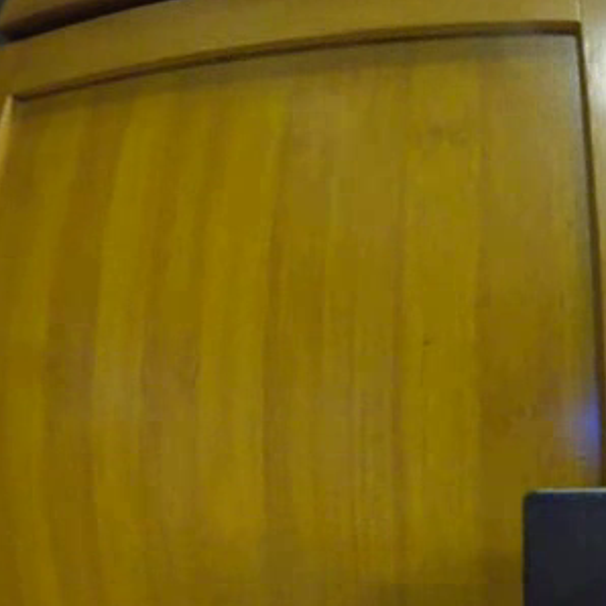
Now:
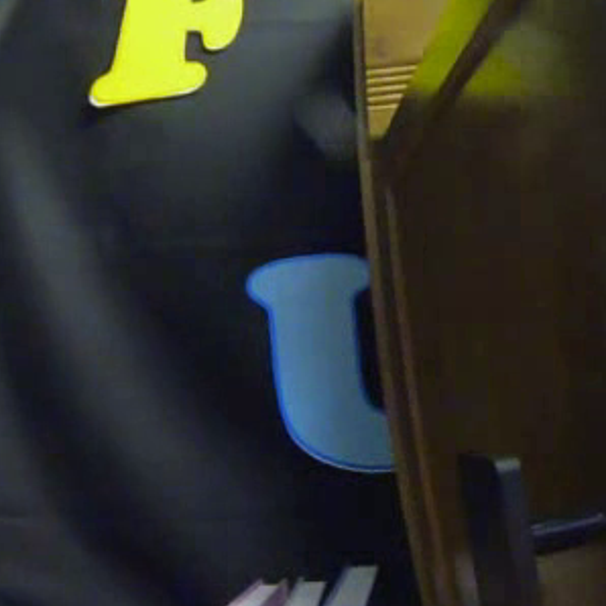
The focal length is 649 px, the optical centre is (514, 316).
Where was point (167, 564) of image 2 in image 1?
hidden
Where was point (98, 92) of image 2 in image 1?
hidden
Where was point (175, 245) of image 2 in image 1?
hidden
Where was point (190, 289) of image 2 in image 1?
hidden
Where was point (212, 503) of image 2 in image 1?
hidden
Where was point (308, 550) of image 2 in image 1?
hidden
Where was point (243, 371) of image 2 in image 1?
hidden
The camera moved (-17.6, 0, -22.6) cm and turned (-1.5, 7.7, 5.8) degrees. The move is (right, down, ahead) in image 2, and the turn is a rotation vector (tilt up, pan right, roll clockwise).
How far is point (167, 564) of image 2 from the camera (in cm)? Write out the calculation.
In image 1: hidden, so can't triangulate
Depth ~ 70.0 cm
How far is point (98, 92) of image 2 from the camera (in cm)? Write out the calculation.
In image 1: hidden, so can't triangulate
Depth ~ 75.0 cm
